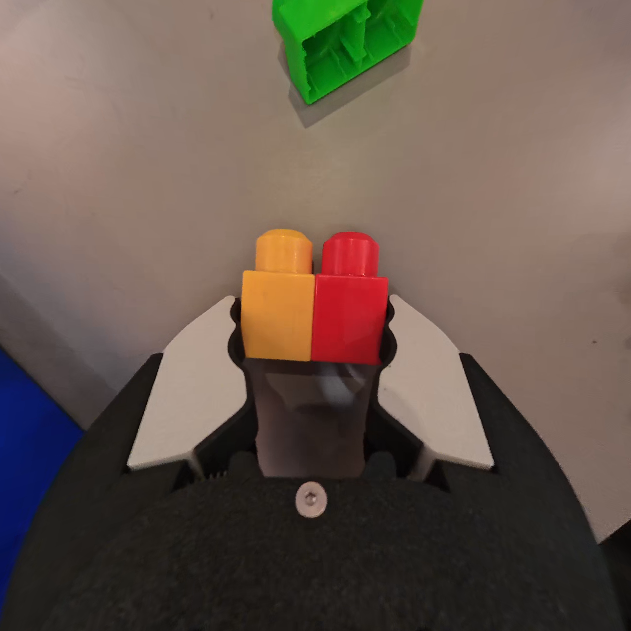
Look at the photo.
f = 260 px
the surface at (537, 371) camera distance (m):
0.144
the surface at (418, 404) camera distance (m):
0.071
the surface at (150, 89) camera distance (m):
0.143
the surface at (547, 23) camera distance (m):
0.137
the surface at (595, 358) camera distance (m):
0.143
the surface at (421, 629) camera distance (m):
0.036
